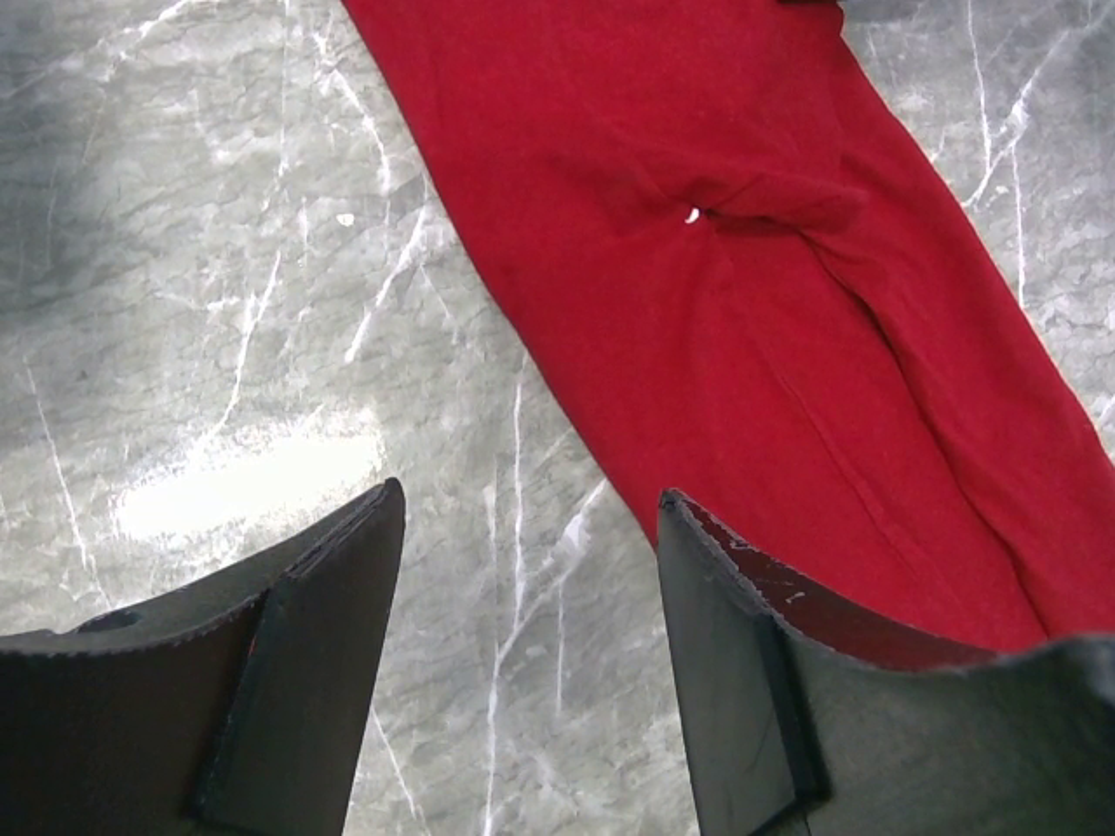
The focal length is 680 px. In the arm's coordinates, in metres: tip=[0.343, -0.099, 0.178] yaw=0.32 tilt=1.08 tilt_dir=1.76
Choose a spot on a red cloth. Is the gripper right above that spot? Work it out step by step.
Red cloth: at (814, 357)
Going straight down, the gripper lands at: (457, 525)
Offset right in the picture ~ 0.180 m
Offset up in the picture ~ 0.090 m
Picture right, in the arm's axes = (cos(yaw), sin(yaw)) = (cos(0.32), sin(0.32)) = (0.949, 0.315)
Picture up, in the arm's axes = (-sin(yaw), cos(yaw)) = (-0.315, 0.949)
Move = offset right * picture right + offset up * picture up = 0.180 * (0.949, 0.315) + 0.090 * (-0.315, 0.949) = (0.142, 0.142) m
Goal = tip + move = (0.343, -0.099) + (0.142, 0.142) = (0.485, 0.043) m
Distance to move = sqrt(0.142**2 + 0.142**2) = 0.201 m
Lined up (within 0.02 m)? 0.201 >= 0.02, so no
